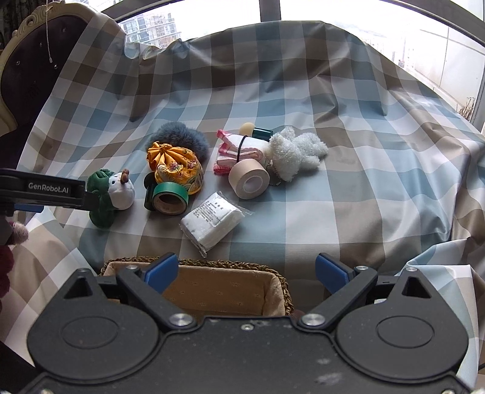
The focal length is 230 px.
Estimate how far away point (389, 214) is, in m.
0.254
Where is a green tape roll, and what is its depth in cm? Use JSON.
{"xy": [170, 198], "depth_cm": 28.6}
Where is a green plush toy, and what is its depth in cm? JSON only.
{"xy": [111, 194], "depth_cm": 27.3}
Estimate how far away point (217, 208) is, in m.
0.258
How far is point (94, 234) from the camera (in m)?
0.290
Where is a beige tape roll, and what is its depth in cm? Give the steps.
Location: (249, 180)
Endpoints: (235, 164), (261, 194)
Apparent span = √((261 − 235)² + (194 − 164)²) = 40 px
Real span ≈ 5.2 cm
Distance from the camera = focal length × real span ÷ apparent span = 230 × 5.2 ÷ 40 = 29.9 cm
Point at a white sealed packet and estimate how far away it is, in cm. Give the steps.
Location: (212, 223)
Endpoints: (190, 240), (230, 202)
Apparent span = √((230 − 190)² + (240 − 202)²) = 55 px
Real span ≈ 6.2 cm
Distance from the camera = focal length × real span ÷ apparent span = 230 × 6.2 ÷ 55 = 25.9 cm
